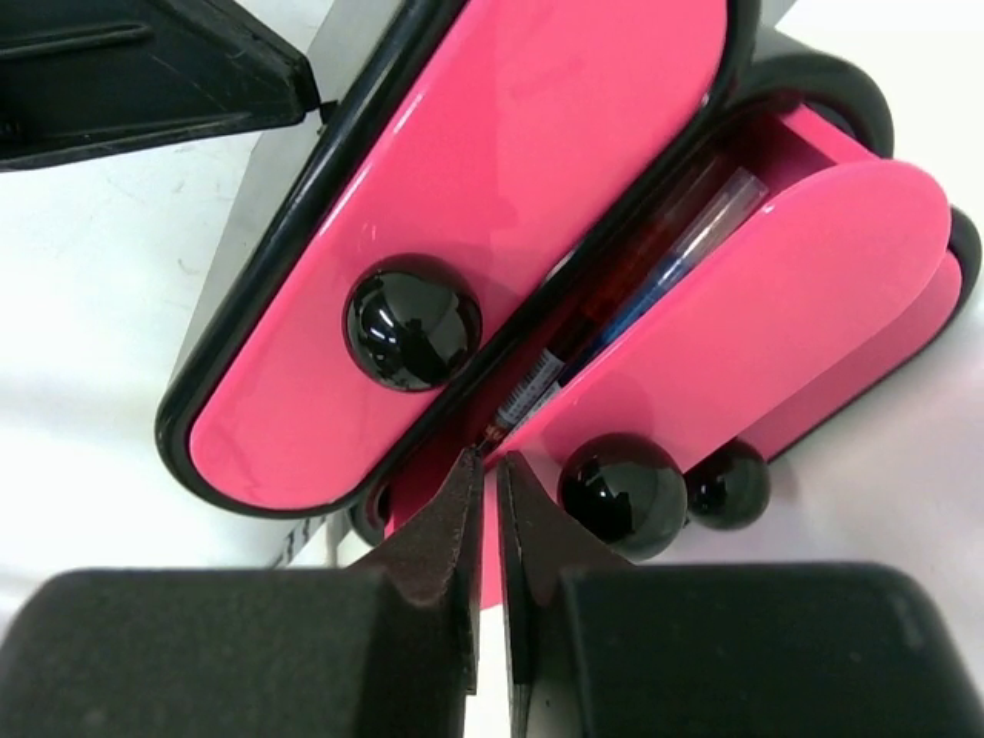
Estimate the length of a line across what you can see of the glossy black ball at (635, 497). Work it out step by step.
Real span ≈ 3.0 cm
Endpoints: (577, 451), (677, 531)
Span in pixels = √((677 - 577)² + (531 - 451)²) = 128 px
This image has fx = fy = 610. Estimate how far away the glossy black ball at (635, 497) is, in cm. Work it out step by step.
Depth = focal length × real span / span in pixels = 610 × 3.0 / 128 = 14.3 cm
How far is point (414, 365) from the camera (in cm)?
12.9
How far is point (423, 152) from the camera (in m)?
0.121
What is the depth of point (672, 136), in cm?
12.8
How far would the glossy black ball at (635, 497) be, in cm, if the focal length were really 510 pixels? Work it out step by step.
Depth = focal length × real span / span in pixels = 510 × 3.0 / 128 = 12.0 cm
